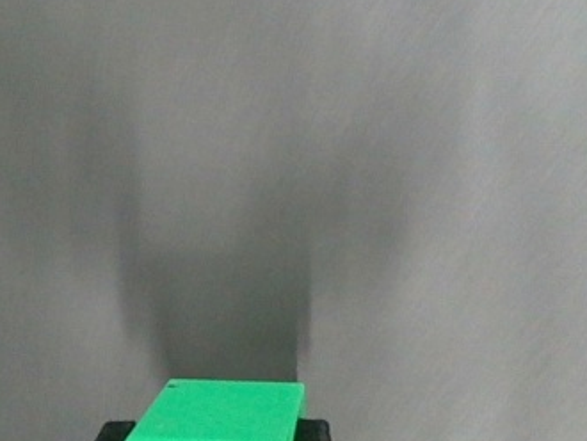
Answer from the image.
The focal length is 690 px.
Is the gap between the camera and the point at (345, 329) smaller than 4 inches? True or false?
false
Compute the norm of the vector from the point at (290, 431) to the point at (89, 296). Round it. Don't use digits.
three inches
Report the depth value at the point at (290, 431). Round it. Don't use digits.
six inches
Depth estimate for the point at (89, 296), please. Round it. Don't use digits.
seven inches
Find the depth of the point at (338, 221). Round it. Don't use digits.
seven inches
